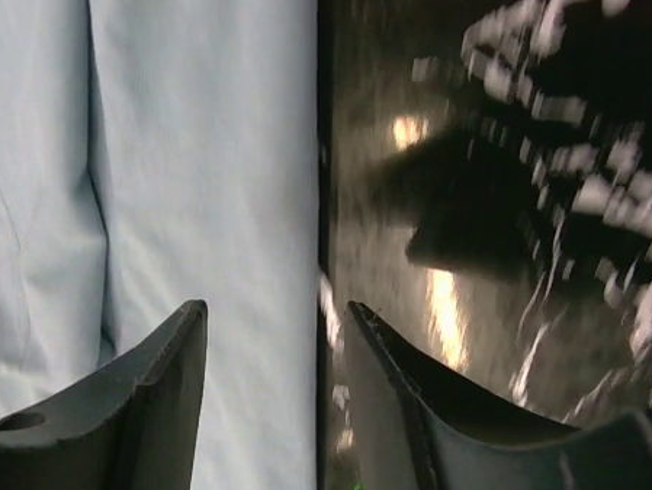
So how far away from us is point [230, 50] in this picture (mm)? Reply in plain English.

Seen from the camera, point [230, 50] lies at a depth of 159 mm.

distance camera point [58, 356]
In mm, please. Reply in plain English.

Point [58, 356] has a depth from the camera of 231 mm.

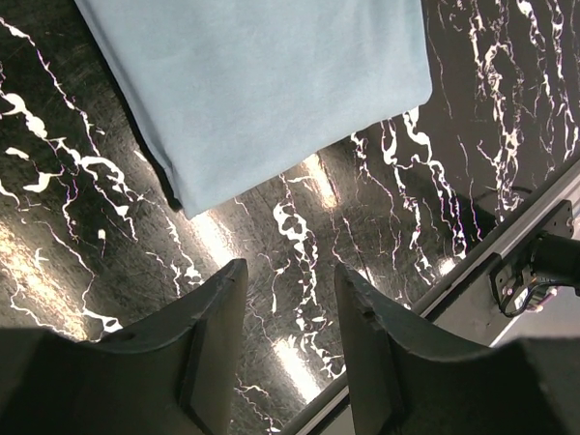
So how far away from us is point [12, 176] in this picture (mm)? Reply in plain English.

Seen from the camera, point [12, 176] lies at a depth of 226 mm.

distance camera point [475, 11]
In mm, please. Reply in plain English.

Point [475, 11] has a depth from the camera of 396 mm.

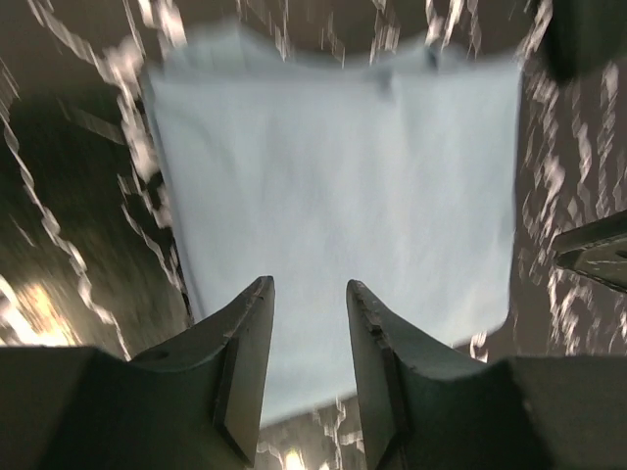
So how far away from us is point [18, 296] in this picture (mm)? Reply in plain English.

Seen from the camera, point [18, 296] lies at a depth of 197 mm.

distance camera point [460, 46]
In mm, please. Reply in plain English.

Point [460, 46] has a depth from the camera of 303 mm.

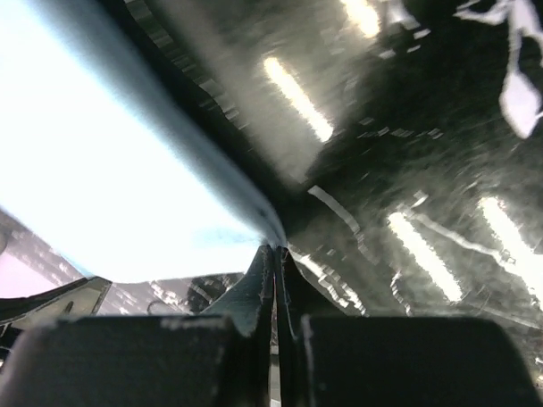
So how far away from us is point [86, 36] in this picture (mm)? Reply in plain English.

Seen from the camera, point [86, 36] lies at a depth of 112 mm.

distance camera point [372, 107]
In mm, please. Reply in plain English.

Point [372, 107] has a depth from the camera of 93 mm.

